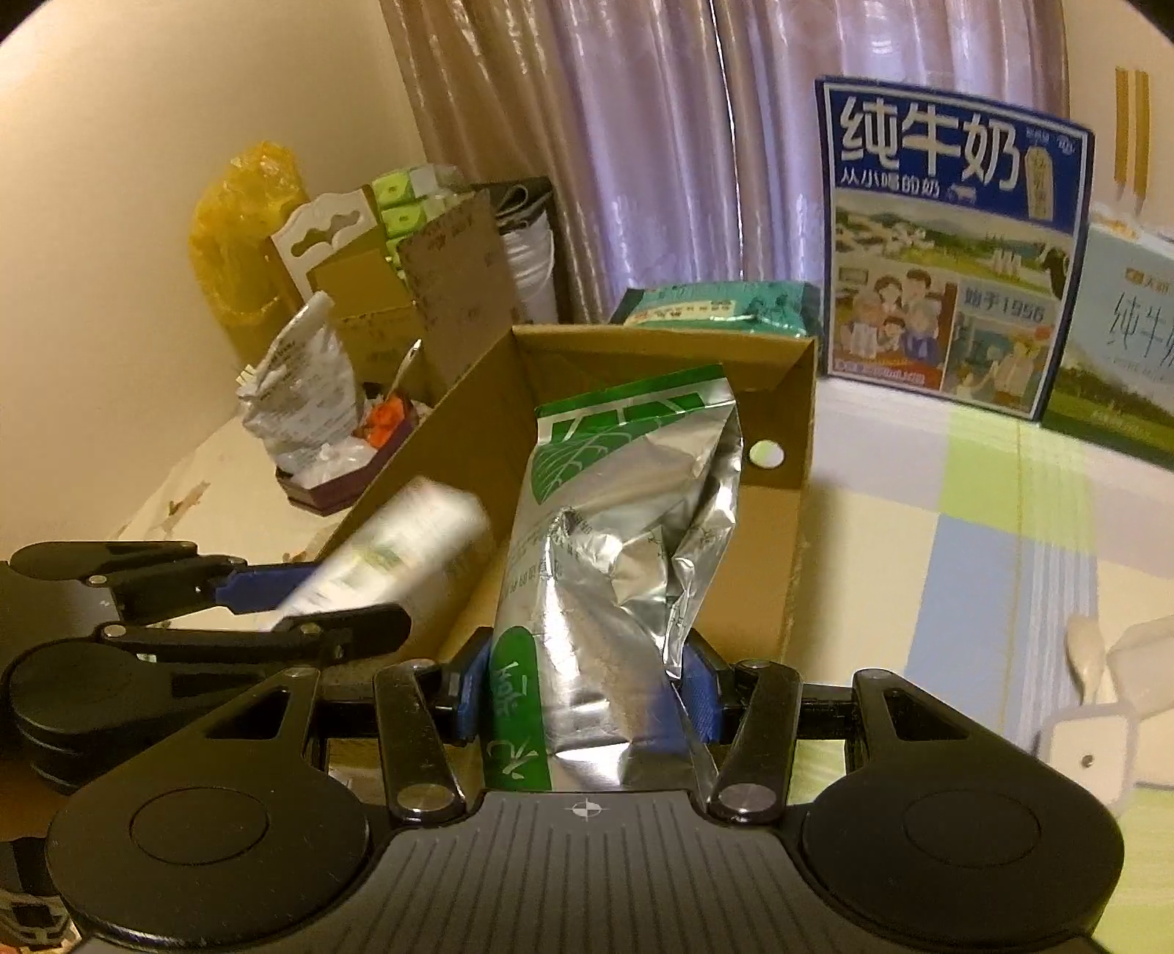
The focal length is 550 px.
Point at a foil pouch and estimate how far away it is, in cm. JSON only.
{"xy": [629, 485], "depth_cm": 13.2}
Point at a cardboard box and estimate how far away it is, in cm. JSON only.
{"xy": [475, 445], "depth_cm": 35.0}
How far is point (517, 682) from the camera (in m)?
0.105
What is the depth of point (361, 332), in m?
1.019
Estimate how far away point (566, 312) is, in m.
1.618
